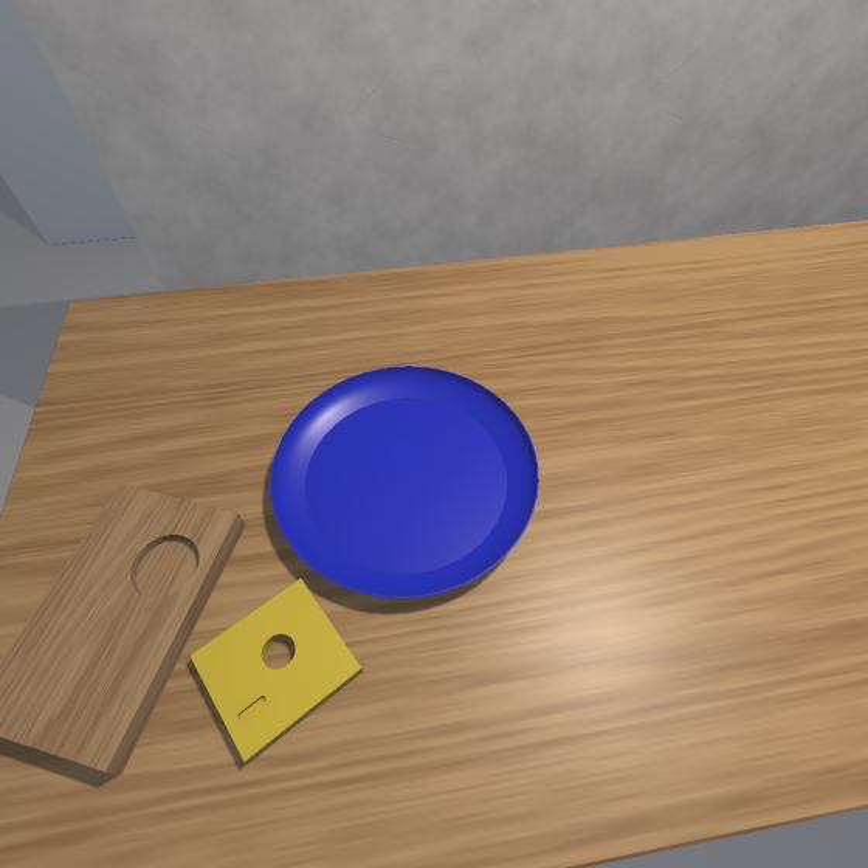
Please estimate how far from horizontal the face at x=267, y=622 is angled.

0 degrees

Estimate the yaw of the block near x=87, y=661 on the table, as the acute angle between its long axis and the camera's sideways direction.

75 degrees

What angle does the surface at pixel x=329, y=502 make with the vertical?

90 degrees

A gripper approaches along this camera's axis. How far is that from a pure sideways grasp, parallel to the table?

55 degrees

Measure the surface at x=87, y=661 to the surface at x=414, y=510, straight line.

0.230 m

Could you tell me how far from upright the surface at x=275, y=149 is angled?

0 degrees

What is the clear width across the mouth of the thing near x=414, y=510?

0.203 m

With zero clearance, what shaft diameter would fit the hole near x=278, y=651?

0.022 m

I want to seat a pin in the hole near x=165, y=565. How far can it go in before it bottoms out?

0.008 m

